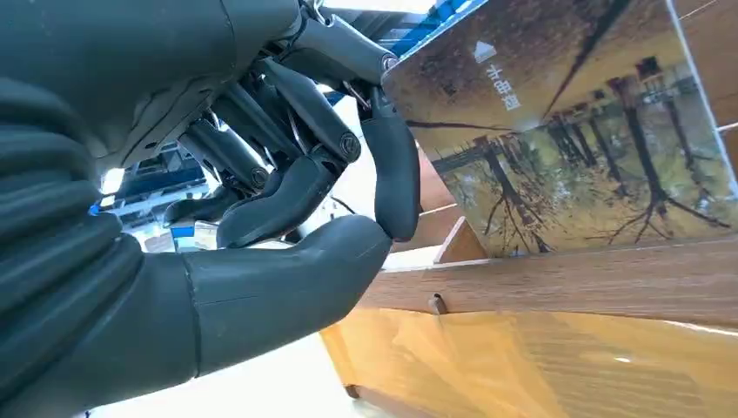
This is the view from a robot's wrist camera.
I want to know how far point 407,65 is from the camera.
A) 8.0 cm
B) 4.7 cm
A
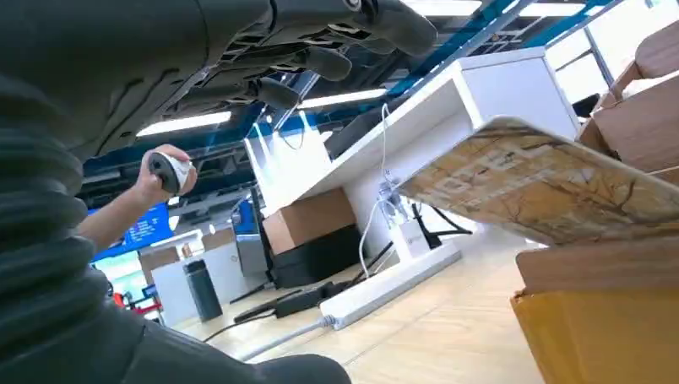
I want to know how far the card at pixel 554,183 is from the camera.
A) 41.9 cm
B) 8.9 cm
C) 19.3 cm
B
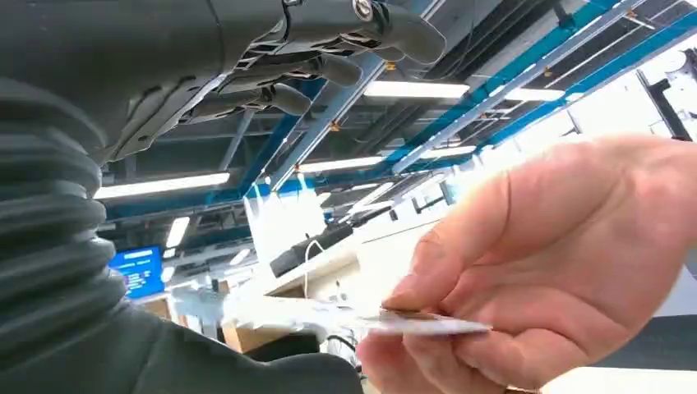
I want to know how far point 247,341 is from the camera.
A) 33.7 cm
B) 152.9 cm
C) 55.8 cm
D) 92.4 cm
D
